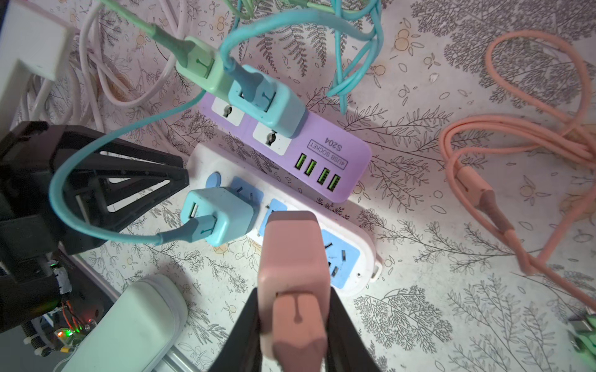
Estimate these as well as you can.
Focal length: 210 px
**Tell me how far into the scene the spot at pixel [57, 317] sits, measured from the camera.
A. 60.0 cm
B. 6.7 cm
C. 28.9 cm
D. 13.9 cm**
C

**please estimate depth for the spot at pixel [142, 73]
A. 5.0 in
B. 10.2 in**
B

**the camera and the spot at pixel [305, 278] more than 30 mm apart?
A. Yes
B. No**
A

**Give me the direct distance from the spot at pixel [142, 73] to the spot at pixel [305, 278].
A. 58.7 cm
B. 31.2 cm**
B

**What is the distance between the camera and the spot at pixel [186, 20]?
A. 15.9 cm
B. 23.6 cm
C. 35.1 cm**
B

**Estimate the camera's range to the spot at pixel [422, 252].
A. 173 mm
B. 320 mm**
A

